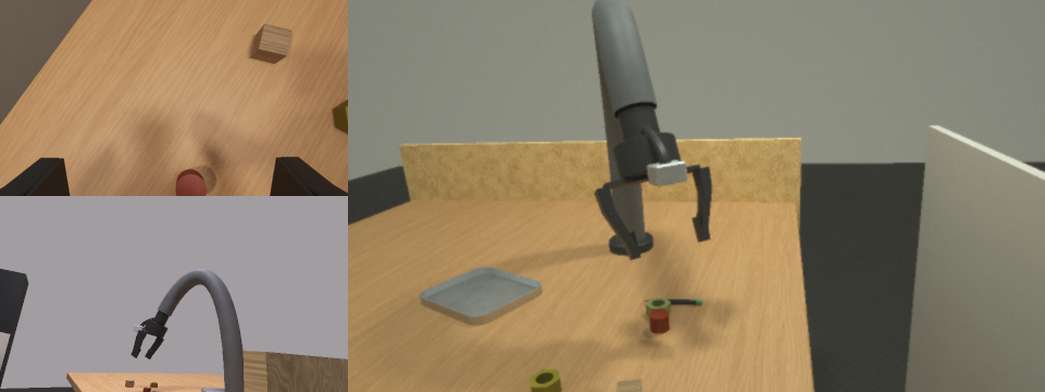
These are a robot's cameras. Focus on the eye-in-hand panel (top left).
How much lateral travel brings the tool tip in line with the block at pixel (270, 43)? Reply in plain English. Measured left/right from the fingertips, the block at pixel (270, 43) sits 9.5 centimeters right.
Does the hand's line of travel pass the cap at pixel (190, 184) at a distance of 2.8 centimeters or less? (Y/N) N.
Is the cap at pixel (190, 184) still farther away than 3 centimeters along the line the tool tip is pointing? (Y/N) Y.
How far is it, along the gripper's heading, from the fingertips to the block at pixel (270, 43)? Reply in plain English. Looking down the gripper's axis, the fingertips are behind the block at pixel (270, 43) by 12.9 centimeters.
